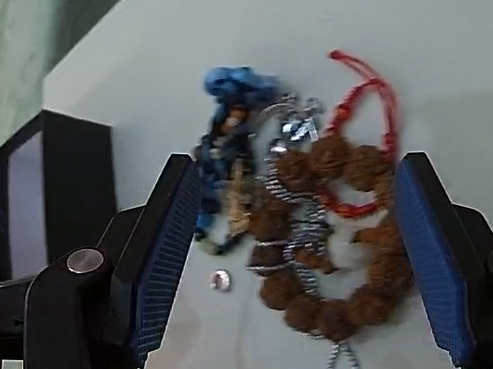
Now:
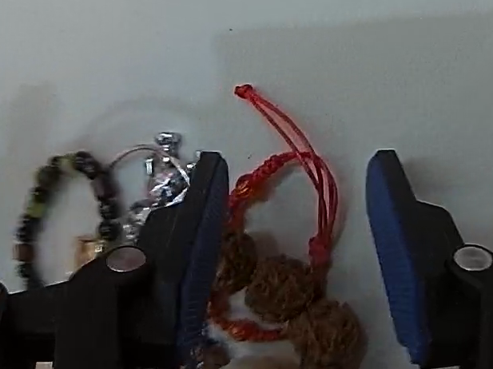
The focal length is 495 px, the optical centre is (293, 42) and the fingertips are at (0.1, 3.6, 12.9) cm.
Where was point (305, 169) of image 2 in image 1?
[376, 91]
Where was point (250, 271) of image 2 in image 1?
[346, 158]
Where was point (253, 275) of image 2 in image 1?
[349, 159]
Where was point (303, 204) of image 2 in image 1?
[377, 112]
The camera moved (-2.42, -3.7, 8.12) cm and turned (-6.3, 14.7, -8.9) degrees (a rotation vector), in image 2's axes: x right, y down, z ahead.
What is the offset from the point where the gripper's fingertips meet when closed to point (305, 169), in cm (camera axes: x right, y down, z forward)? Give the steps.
Match in image 1: (376, 91)
Lens distortion: small
Corrected for the turn = (376, 91) rotated by (6.3, -14.7, 8.9) degrees = (244, 38)
Shift in y = 38 - 169 = -131 px
Pixels from centre = 38 - 42 = -4 px
Depth = (focal length · move down - pixels from centre · move ahead) / shift = (495 · (-3.7) - (-4) · 8.12) / (-131) = (-1831.5 - (-32.48)) / (-131) = -1799.02 / (-131) = 13.7 cm
Right of the camera = (x - centre x) · depth / focal length = (305 - 293) · 13.7 / 495 = 0.3 cm
Down from the camera = (y - centre y) · depth / focal length = (169 - 42) · 13.7 / 495 = 3.5 cm
Offset = (right, down, depth) - fingertips = (0.3, 3.5, 13.7) - (0.1, 3.6, 12.9) = (0.2, -0.1, 0.8) cm
Would the fingertips close on that exact spot? maybe
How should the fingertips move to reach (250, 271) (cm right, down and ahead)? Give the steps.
Match in image 1: (346, 158)
Lens distortion: too large to triangulate
Depth ≈ 12.3 cm
Right of the camera ≈ -1.2 cm
Down from the camera ≈ 6.2 cm
Offset = (right, down, depth) - fingertips = (-1.2, 6.2, 12.3) - (0.1, 3.6, 12.9) = (-1.3, 2.6, -0.6) cm
Would the fingertips close on that exact spot? no
